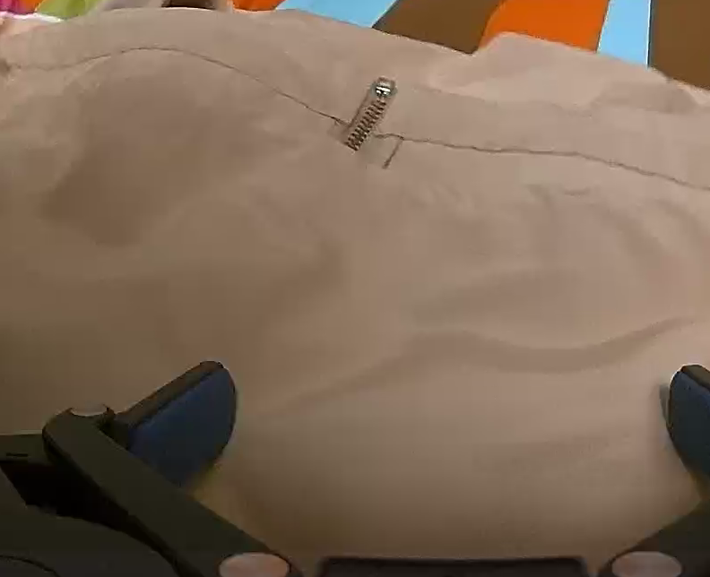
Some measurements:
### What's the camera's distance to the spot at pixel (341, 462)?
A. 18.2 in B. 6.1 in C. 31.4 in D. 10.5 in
B.

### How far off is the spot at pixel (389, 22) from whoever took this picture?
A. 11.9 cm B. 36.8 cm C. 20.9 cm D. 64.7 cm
B.

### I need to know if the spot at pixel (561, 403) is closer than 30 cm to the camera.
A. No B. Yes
B.

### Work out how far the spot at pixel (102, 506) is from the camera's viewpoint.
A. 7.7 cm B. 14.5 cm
A.

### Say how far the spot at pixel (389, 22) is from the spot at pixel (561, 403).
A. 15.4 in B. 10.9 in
B.

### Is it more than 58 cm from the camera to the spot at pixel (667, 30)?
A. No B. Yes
A.

